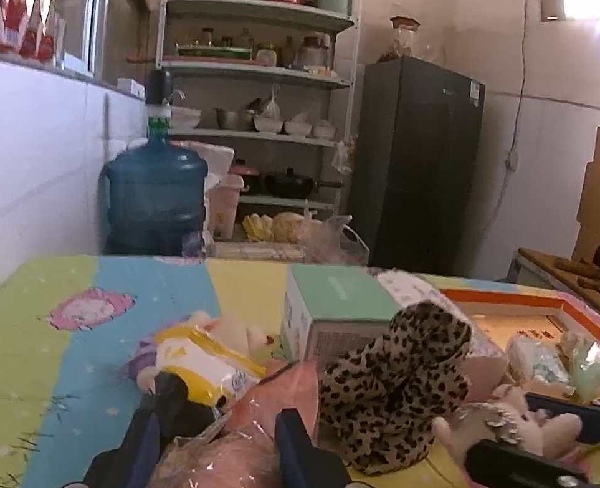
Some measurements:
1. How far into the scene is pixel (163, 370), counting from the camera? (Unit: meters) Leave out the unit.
0.160
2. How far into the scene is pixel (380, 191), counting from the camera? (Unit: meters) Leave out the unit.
2.015
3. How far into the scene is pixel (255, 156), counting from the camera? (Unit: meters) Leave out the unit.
2.209
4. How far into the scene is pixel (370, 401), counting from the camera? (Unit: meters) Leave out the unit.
0.212
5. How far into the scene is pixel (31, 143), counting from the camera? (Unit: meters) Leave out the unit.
0.419
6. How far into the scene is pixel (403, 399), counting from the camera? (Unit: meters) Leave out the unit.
0.211
